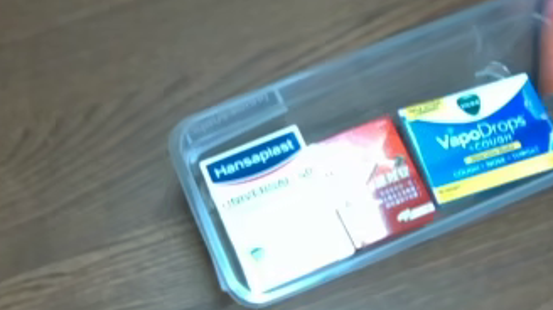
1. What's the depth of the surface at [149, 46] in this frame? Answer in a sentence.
Seen from the camera, the surface at [149, 46] lies at a depth of 49.1 centimeters.
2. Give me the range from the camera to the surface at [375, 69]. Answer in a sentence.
From where the picture was taken, the surface at [375, 69] is about 41.3 centimeters away.
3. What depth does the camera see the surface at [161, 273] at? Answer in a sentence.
The range from the camera to the surface at [161, 273] is 42.0 centimeters.
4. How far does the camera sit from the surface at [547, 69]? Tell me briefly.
The depth at the surface at [547, 69] is 46.9 centimeters.
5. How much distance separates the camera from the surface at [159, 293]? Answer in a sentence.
The surface at [159, 293] lies at roughly 41.4 centimeters from the camera.
